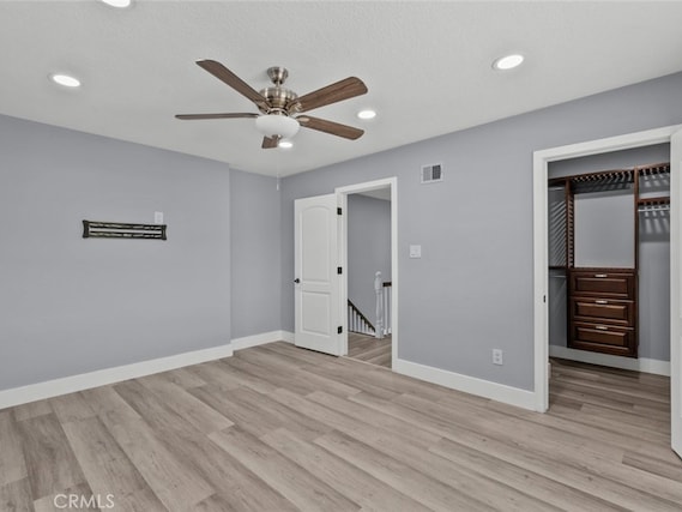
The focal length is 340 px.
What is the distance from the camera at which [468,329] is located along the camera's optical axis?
3.32m

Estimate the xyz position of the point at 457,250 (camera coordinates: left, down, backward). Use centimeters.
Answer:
(-114, -6, -339)

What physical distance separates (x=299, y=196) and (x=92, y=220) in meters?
2.56

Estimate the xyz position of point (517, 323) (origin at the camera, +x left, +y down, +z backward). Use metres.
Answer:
(-1.54, 0.59, -3.02)

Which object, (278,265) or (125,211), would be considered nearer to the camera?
(125,211)

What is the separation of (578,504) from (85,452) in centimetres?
297

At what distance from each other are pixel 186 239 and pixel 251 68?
2.52 meters

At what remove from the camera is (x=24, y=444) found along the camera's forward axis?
235 centimetres

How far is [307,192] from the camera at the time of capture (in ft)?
16.2

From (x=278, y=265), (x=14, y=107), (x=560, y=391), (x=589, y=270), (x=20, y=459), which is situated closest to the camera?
(x=20, y=459)

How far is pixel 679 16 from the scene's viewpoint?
1.81 m

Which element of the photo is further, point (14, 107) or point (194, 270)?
point (194, 270)

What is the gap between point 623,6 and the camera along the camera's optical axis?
5.70ft

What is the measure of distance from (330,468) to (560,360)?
3529mm

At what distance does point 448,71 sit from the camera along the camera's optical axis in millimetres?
2305

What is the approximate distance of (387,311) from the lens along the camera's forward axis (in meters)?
5.68

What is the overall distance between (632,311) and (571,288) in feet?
1.91

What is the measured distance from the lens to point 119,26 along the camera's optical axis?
1.81m

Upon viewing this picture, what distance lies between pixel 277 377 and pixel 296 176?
287cm

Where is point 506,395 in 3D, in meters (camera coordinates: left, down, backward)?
(-1.46, 1.23, -3.05)

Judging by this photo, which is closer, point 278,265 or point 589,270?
point 589,270

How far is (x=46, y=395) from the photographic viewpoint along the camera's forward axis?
10.2 feet

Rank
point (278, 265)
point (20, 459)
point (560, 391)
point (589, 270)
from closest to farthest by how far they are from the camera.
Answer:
point (20, 459)
point (560, 391)
point (589, 270)
point (278, 265)
